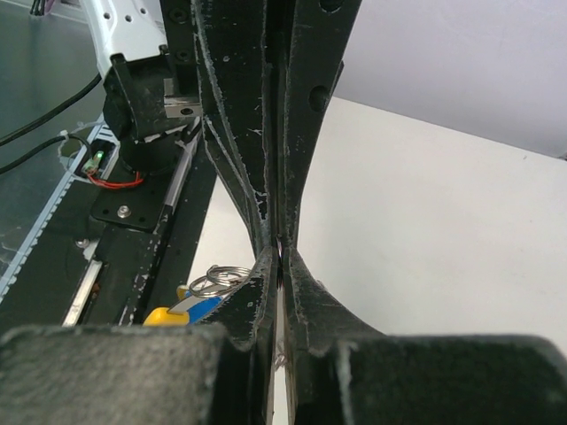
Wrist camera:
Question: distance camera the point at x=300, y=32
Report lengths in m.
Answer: Maybe 0.12 metres.

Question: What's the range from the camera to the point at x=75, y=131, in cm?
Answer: It's roughly 48 centimetres from the lens.

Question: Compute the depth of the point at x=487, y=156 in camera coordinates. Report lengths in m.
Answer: I'd estimate 0.66 metres.

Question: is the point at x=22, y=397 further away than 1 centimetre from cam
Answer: Yes

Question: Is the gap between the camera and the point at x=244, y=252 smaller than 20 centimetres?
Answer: No

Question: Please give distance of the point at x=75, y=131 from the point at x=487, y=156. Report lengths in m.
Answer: My estimate is 0.65 metres.

